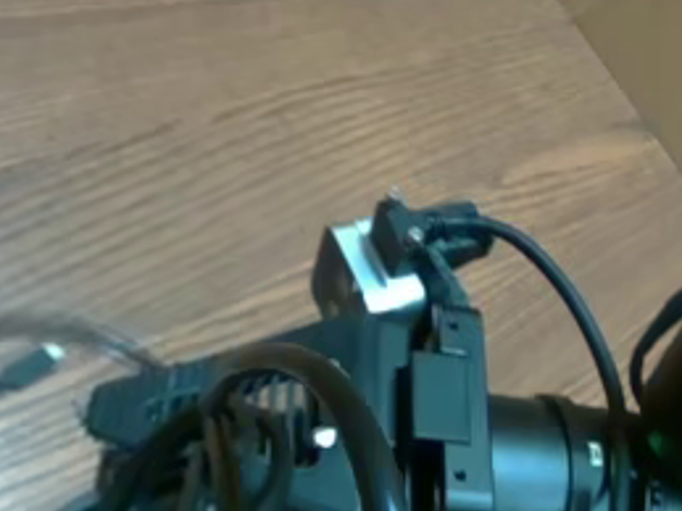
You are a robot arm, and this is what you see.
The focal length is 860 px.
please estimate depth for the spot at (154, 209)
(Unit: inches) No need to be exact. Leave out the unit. 20
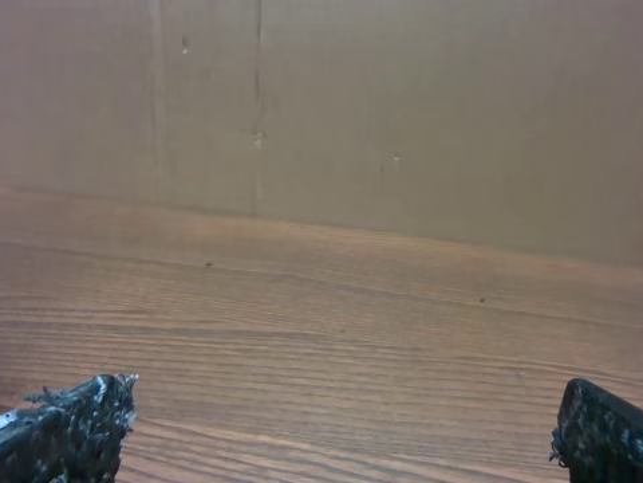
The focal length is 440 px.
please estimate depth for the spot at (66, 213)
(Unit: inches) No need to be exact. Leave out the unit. 24
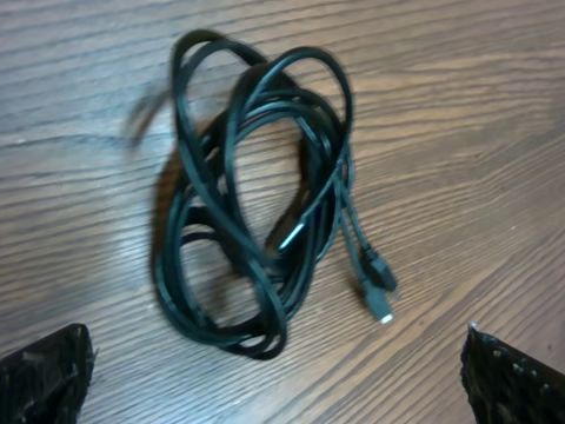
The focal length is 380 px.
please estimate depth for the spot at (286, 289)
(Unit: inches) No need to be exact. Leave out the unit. 8
